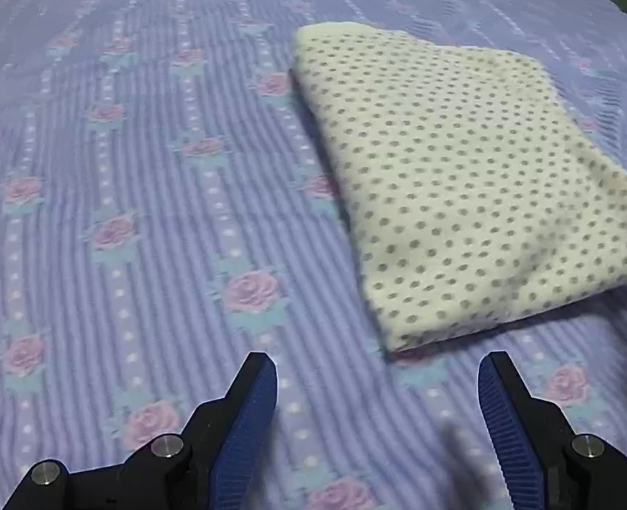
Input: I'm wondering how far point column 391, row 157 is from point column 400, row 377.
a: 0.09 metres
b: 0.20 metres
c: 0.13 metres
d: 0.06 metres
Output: a
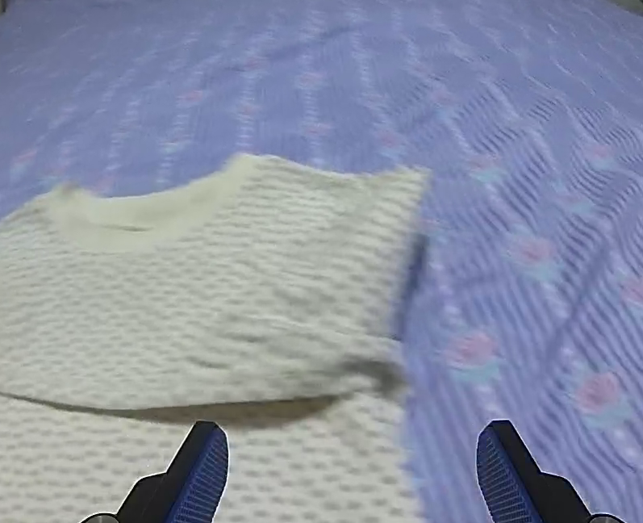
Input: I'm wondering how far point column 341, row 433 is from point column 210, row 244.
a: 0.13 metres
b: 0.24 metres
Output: a
